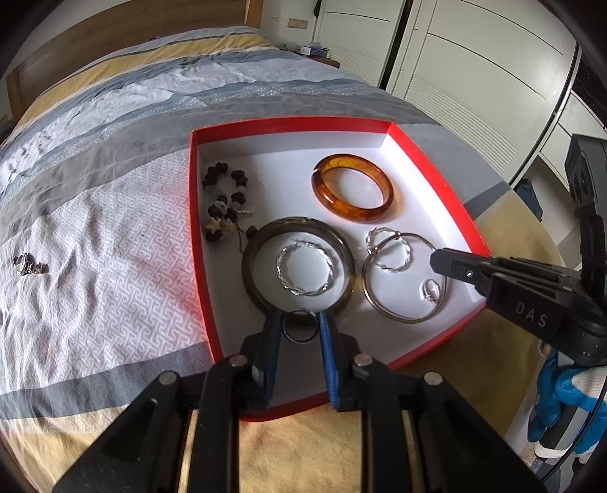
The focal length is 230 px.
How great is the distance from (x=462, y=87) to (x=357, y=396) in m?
1.277

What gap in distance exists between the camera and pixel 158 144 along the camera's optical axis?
0.208 metres

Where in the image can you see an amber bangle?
(353, 187)

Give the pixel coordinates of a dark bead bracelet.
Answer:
[225, 204]

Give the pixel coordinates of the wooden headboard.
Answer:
(114, 41)

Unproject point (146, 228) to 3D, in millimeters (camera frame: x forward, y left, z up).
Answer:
(147, 116, 20)

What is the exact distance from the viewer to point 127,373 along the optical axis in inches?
3.70

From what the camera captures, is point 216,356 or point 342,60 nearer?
point 216,356

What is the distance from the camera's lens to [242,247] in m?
0.151

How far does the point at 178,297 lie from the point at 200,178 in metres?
0.094

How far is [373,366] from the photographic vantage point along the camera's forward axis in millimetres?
72

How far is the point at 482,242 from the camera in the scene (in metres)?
0.148

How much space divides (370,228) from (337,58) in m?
1.754

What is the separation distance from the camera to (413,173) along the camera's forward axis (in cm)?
20.7

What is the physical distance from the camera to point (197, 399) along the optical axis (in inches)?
2.42

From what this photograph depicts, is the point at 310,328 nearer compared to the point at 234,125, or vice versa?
the point at 310,328

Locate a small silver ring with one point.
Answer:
[430,290]

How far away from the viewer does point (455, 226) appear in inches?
6.85

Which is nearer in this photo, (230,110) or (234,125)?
(234,125)

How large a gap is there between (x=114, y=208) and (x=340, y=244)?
19.3 cm

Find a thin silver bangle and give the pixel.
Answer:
(404, 279)

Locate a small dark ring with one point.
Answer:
(300, 326)

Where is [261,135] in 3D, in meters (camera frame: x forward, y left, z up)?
(0.186, 0.035, 0.107)
